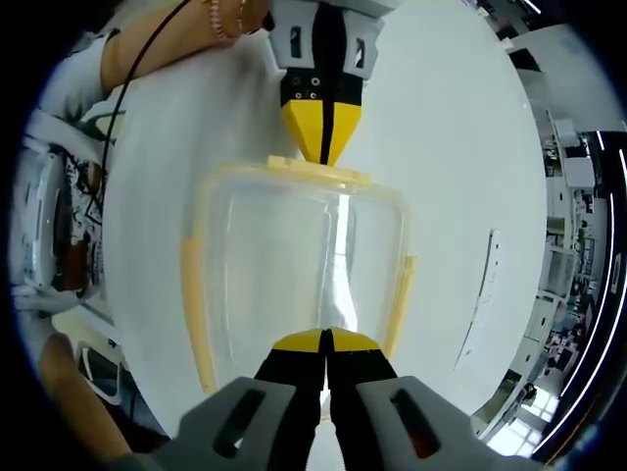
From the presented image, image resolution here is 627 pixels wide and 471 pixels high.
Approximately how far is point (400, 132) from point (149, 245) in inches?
11.77

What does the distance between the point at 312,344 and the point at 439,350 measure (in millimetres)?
302

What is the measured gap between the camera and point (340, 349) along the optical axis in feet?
0.286

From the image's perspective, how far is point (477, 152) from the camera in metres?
0.261

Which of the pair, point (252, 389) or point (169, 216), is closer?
point (252, 389)

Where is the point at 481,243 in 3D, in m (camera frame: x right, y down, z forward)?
(0.267, 0.008, 0.276)

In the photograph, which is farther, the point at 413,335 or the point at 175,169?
the point at 413,335

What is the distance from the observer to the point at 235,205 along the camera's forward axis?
171mm

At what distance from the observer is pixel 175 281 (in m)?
0.158

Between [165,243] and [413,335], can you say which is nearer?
[165,243]

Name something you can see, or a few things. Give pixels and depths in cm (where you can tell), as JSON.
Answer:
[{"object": "flat white strip", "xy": [481, 293], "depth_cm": 29.2}, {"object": "clear plastic storage box", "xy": [300, 274]}]

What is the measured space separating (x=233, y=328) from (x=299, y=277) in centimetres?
8.6

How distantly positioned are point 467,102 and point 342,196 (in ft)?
1.105

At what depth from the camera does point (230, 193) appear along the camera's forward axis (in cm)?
16.8

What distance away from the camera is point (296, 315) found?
19.6cm

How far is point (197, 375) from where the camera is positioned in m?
0.168

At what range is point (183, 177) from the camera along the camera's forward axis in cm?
15.3

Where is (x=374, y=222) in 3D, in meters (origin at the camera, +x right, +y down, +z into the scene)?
(0.053, -0.017, 0.210)
